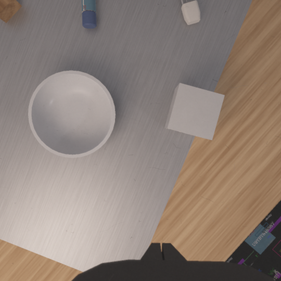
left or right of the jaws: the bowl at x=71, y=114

Left.

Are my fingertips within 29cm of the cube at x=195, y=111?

Yes.

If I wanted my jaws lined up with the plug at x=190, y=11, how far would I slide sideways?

3.5cm to the right.

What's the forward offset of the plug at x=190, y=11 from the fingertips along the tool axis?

Approx. 14.9cm.

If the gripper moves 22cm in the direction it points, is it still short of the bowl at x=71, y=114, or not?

No.

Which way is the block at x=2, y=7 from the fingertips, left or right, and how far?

14.1cm to the left.

